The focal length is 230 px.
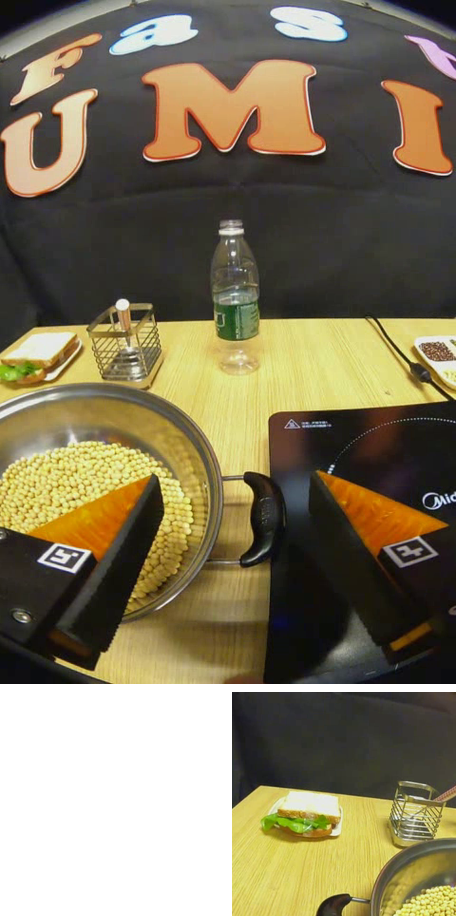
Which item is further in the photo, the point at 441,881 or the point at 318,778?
the point at 318,778

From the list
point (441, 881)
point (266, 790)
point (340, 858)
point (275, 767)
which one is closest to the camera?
point (441, 881)

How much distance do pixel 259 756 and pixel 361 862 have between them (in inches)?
20.55

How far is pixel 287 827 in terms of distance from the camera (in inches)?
13.78

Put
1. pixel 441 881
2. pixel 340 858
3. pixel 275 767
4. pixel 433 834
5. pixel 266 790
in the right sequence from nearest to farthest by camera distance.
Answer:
pixel 441 881, pixel 340 858, pixel 433 834, pixel 266 790, pixel 275 767

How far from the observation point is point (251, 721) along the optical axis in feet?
1.982

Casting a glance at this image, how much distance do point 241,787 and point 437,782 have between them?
2.111 ft

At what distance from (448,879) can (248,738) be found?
67.1cm

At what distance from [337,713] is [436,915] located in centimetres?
59.2

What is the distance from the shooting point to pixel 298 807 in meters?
0.364

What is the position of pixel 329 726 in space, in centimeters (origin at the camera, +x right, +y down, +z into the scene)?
(-4.4, -25.2, 61.0)

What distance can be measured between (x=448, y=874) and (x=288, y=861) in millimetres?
219

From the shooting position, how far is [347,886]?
26.5 cm

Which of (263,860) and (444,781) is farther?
(444,781)

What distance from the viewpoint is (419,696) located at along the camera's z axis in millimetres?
552

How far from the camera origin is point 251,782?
69.9cm

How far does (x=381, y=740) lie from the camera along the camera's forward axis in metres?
0.620

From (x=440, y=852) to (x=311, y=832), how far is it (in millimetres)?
200

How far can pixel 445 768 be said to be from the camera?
638 mm

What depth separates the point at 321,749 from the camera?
642 mm

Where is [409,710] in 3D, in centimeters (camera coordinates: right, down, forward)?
(18.3, -30.7, 57.4)

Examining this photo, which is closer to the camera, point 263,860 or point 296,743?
point 263,860

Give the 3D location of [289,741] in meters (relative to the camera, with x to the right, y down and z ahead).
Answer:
(-0.162, -0.211, 0.633)
